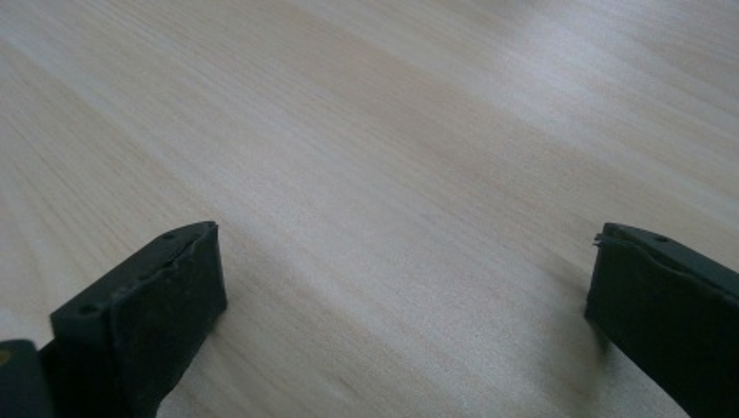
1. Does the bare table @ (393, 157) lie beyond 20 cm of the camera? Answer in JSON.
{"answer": false}
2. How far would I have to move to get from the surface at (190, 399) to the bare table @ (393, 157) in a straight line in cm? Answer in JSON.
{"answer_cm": 8.3}
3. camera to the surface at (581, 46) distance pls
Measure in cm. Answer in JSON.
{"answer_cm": 14.0}
